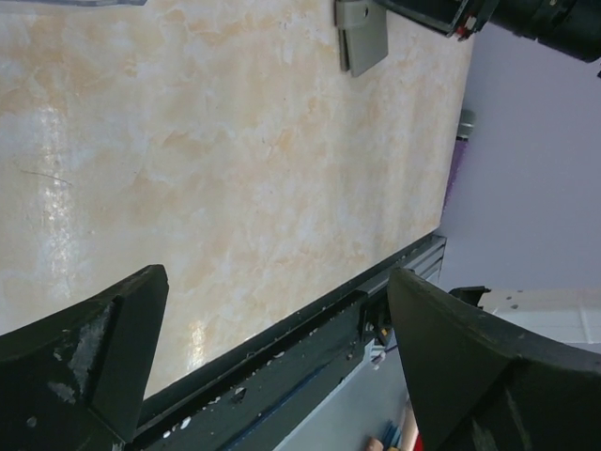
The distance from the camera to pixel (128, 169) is 23 cm.
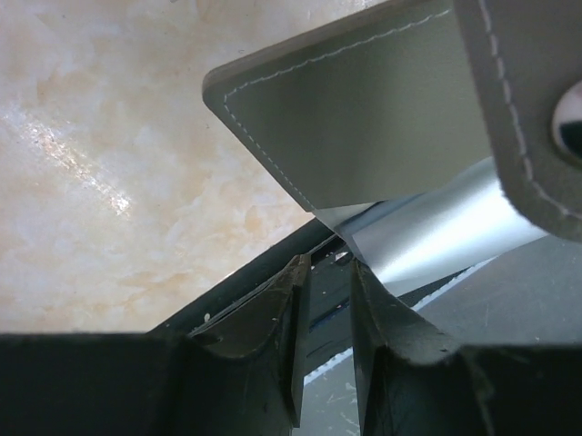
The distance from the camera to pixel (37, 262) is 29 cm.
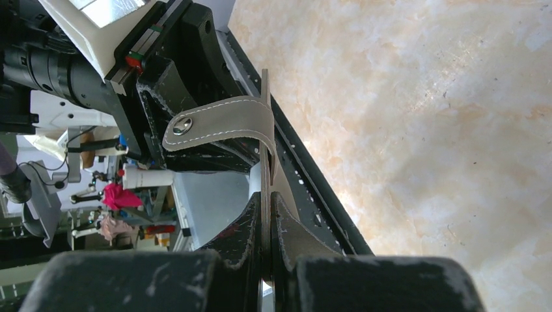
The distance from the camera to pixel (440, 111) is 27 cm.
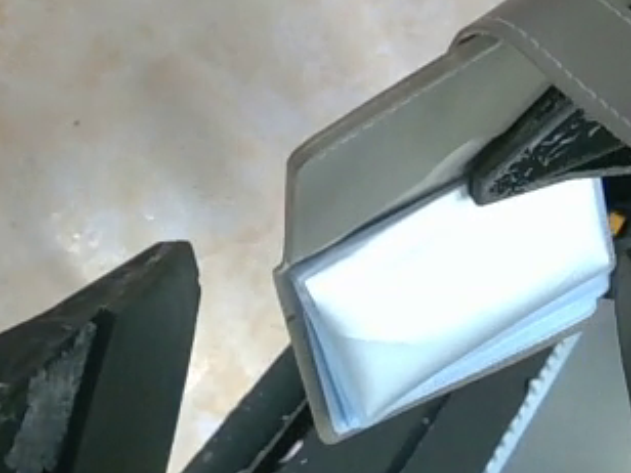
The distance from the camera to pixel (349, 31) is 49 cm.
